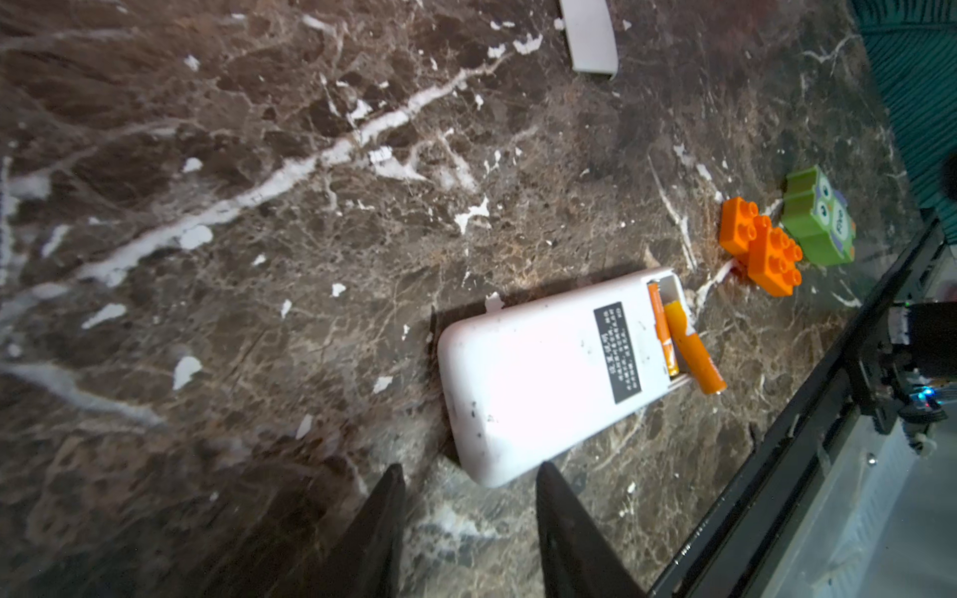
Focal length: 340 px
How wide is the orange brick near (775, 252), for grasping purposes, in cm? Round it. 3
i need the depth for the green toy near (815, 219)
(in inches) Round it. 10
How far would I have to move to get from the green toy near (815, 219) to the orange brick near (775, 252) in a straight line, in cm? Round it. 8
